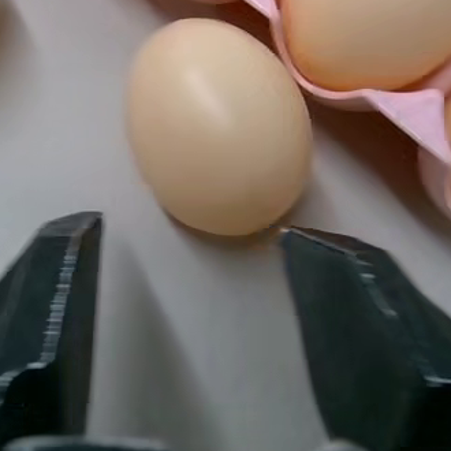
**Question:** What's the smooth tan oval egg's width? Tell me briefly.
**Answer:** Width-wise, the smooth tan oval egg comes in at 3.8 centimeters.

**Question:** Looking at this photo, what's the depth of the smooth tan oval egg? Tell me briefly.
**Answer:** The range from the camera to the smooth tan oval egg is 10.0 centimeters.

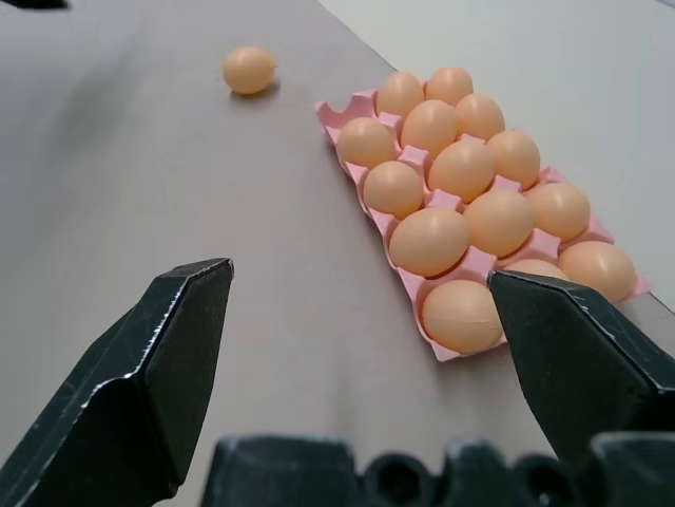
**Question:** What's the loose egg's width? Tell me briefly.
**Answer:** Width-wise, the loose egg comes in at 4.6 centimeters.

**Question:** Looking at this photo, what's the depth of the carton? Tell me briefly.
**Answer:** The range from the camera to the carton is 23.3 centimeters.

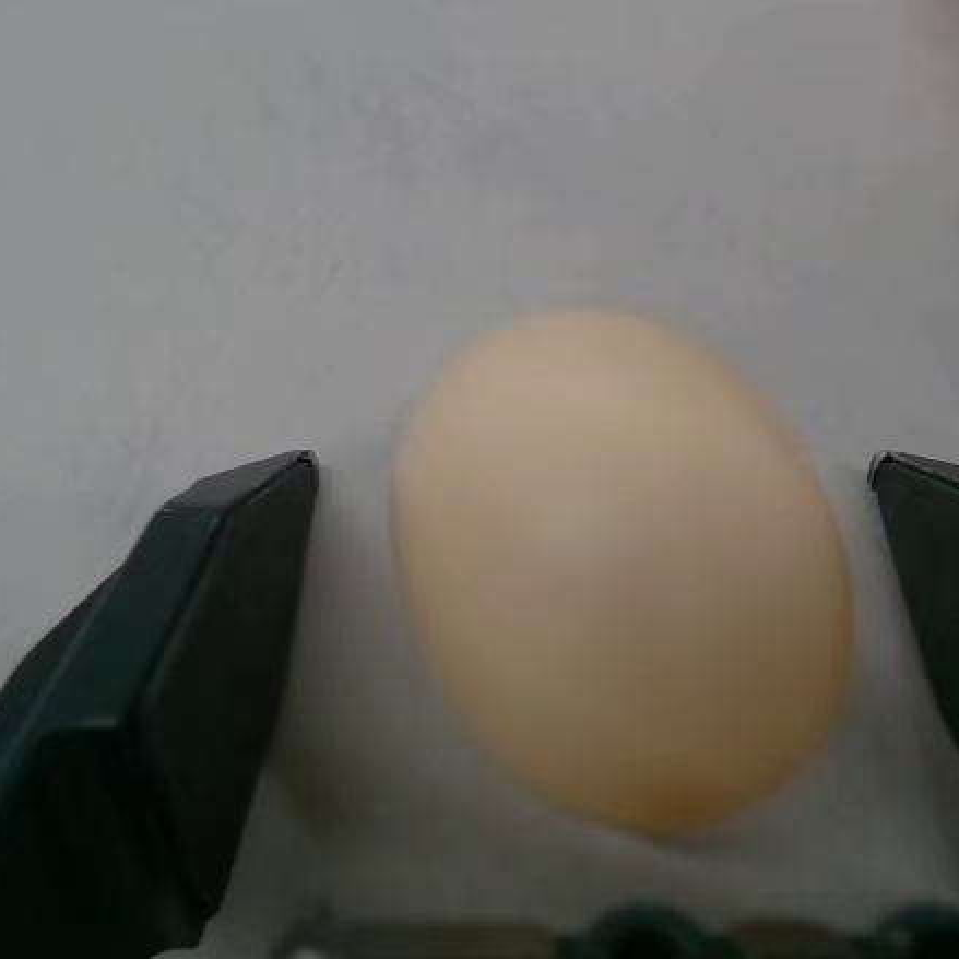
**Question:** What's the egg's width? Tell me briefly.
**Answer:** Width-wise, the egg comes in at 4.6 centimeters.

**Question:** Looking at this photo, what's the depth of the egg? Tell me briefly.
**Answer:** The range from the camera to the egg is 7.5 centimeters.

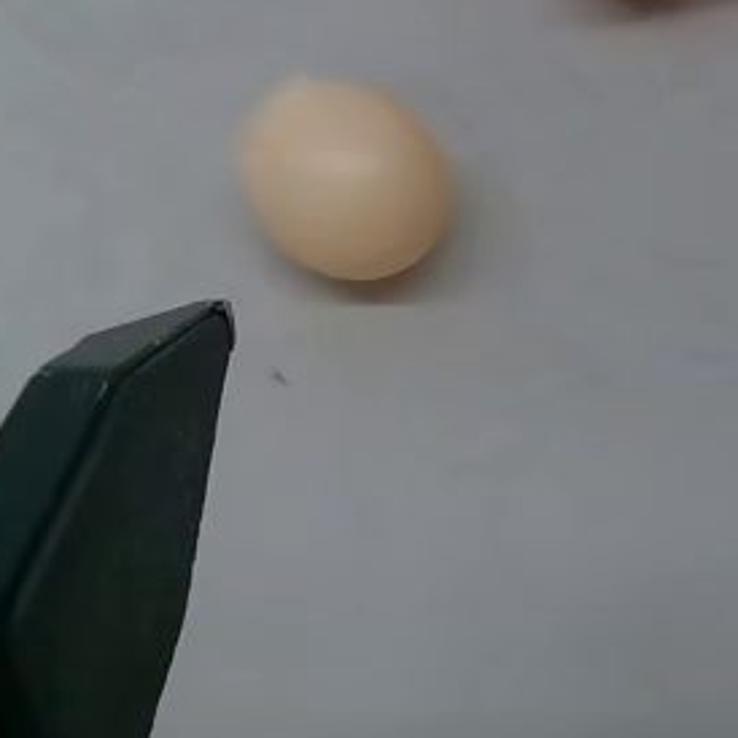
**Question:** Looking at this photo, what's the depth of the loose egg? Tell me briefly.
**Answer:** The range from the camera to the loose egg is 21.0 centimeters.

